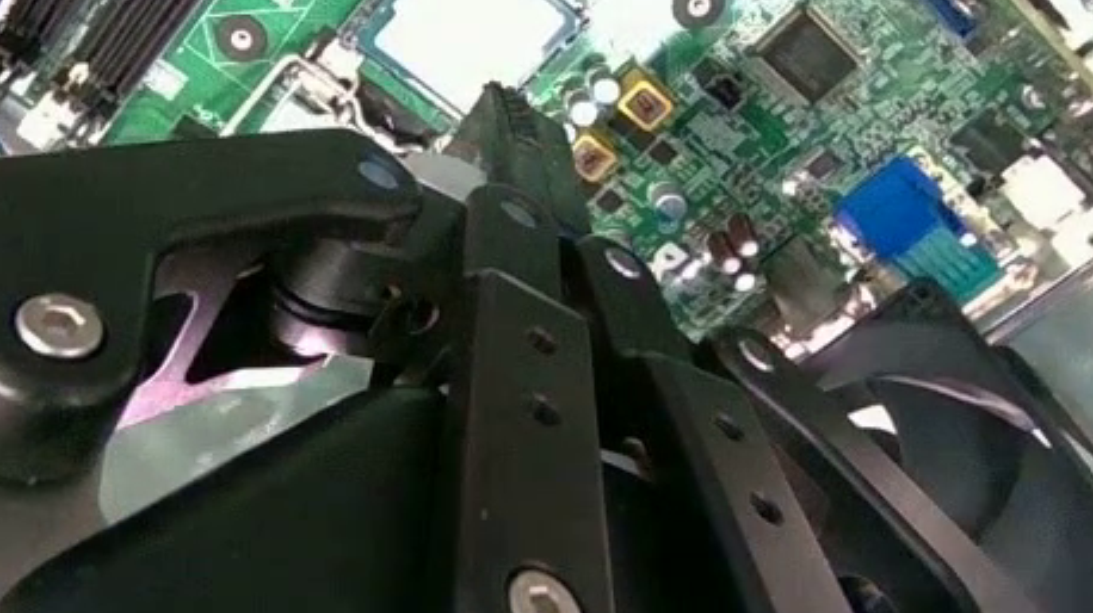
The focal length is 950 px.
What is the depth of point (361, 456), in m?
0.08
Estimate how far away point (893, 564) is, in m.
0.10
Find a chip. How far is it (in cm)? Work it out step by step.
Position in the image: (800, 53)
Edge pixels: (782, 82), (832, 32)
Size in pixels = √((832 - 782)² + (82 - 32)²) = 71 px
True size ≈ 1.6 cm
Distance = focal length · true size / size in pixels = 950 · 1.6 / 71 = 21.4 cm
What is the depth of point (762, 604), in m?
0.07
